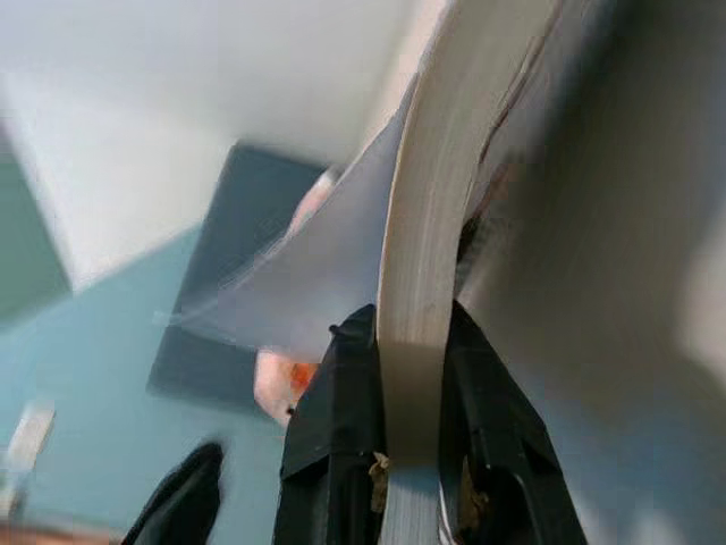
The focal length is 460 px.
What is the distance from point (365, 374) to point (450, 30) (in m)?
0.053

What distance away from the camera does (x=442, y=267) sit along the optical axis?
77mm

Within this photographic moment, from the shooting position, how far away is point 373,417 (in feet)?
0.221

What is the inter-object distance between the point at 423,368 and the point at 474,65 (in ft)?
0.161

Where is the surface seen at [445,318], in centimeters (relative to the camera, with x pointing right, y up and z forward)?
(1.4, -0.8, 7.7)

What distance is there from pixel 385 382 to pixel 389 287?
0.63 inches

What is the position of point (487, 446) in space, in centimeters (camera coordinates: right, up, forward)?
(1.8, -2.5, 6.5)

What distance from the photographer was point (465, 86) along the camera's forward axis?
0.238ft

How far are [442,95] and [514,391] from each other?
47 mm

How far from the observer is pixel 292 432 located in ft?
0.231

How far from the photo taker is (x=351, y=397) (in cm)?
6.9

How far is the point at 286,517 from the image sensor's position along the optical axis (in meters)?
0.062

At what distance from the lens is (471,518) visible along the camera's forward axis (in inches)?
2.61

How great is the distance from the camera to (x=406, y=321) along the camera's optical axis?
0.076 meters

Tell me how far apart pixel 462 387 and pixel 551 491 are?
0.018 metres

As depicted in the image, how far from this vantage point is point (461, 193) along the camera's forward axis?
0.075 m

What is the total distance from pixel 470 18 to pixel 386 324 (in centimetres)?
4.8

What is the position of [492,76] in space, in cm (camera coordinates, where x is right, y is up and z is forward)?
(2.1, 3.0, 7.3)
